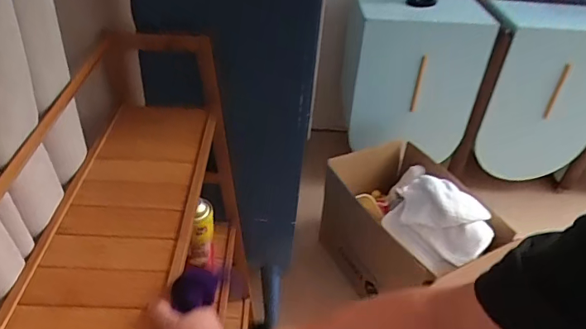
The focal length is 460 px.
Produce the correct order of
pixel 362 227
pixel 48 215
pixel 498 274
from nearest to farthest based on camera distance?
pixel 498 274, pixel 48 215, pixel 362 227

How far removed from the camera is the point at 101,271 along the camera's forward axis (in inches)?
24.46

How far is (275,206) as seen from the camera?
1.16 m

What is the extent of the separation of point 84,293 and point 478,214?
4.901ft

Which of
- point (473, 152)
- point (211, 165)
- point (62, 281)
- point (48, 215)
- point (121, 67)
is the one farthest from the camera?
point (473, 152)

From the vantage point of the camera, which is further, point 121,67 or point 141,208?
point 121,67

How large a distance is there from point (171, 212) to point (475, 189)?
1.92 m

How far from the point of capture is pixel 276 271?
133.5 cm

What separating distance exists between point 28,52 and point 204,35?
301 millimetres

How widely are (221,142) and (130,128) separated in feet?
0.61

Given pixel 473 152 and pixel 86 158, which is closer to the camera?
pixel 86 158

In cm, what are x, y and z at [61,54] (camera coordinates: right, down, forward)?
(-32.6, -15.5, 65.1)

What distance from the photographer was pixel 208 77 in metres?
0.86

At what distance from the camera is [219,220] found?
3.881 ft

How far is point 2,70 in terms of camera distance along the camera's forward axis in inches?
20.19

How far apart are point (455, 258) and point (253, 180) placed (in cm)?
93.0

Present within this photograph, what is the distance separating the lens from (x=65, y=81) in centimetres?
67.5

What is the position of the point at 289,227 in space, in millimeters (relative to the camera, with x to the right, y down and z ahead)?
(-10, 168, 1225)

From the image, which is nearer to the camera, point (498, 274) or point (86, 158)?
point (498, 274)

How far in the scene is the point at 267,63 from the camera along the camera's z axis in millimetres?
674

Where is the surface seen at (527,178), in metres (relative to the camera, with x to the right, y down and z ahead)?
(1.247, 0.073, 2.453)

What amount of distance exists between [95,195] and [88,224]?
55 mm

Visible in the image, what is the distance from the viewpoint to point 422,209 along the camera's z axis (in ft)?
5.37
